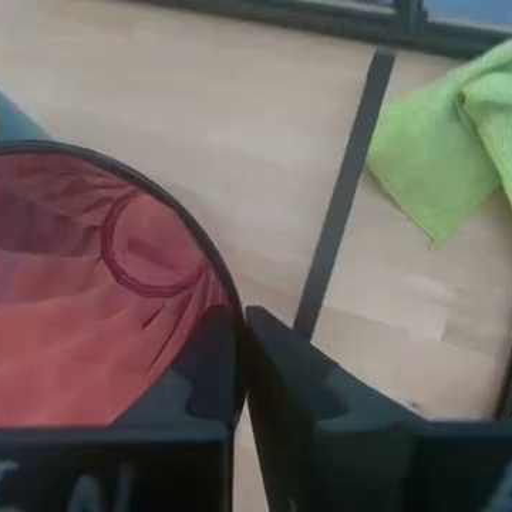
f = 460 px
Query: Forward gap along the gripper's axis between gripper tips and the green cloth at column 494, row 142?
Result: That'd be 27.2cm.
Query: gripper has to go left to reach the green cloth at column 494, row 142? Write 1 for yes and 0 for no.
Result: 0
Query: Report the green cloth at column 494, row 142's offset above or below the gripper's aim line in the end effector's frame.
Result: Nudge it 1.4cm up.
